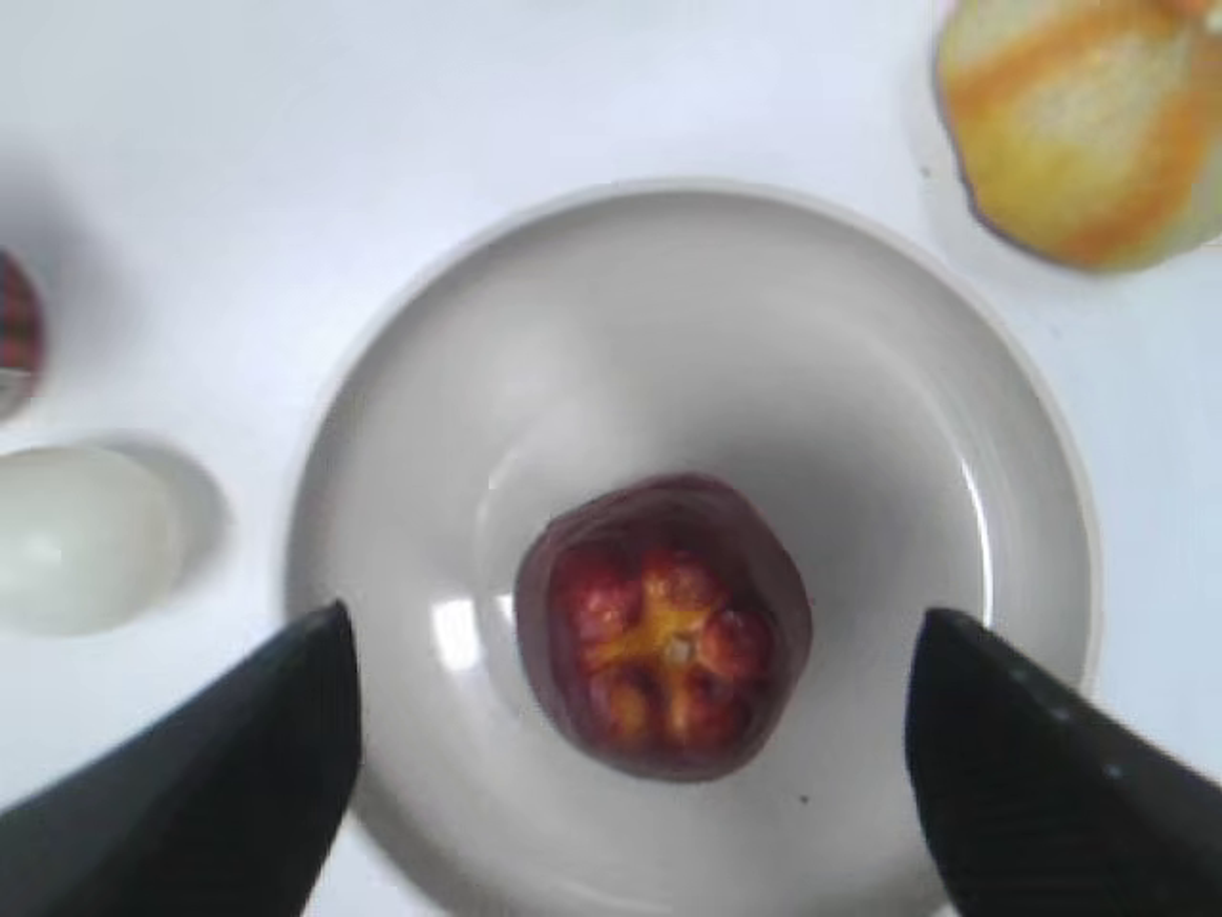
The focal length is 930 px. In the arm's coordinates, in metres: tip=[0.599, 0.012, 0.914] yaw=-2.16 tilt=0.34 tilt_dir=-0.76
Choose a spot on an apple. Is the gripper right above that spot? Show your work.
Apple: at (663, 652)
Where the gripper would land: (609, 588)
Error right in the image ≈ 0.011 m
Error up in the image ≈ -0.011 m
Image right, in the arm's axes = (cos(yaw), sin(yaw)) = (cos(-2.16), sin(-2.16)) = (-0.556, -0.831)
Image up, in the arm's axes = (-sin(yaw), cos(yaw)) = (0.831, -0.556)
Move = error right * image right + error up * image up = 0.011 * (-0.556, -0.831) + (-0.011) * (0.831, -0.556) = (-0.015, -0.003) m
New position = tip + move = (0.599, 0.012) + (-0.015, -0.003) = (0.584, 0.009) m
Length of the move = sqrt((-0.015)^2 + (-0.003)^2) = 0.015 m
Lined up (within 0.02 m)? 0.015 < 0.02, so yes
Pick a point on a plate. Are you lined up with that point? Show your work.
Plate: at (993, 440)
Where the gripper would land: (609, 588)
Error right in the image ≈ 0.112 m
Error up in the image ≈ 0.028 m
Image right, in the arm's axes = (cos(yaw), sin(yaw)) = (cos(-2.16), sin(-2.16)) = (-0.556, -0.831)
Image up, in the arm's axes = (-sin(yaw), cos(yaw)) = (0.831, -0.556)
Move = error right * image right + error up * image up = 0.112 * (-0.556, -0.831) + 0.028 * (0.831, -0.556) = (-0.039, -0.109) m
New position = tip + move = (0.599, 0.012) + (-0.039, -0.109) = (0.560, -0.097) m
Length of the move = sqrt((-0.039)^2 + (-0.109)^2) = 0.116 m
Lined up (within 0.02 m)? 0.116 >= 0.02, so no
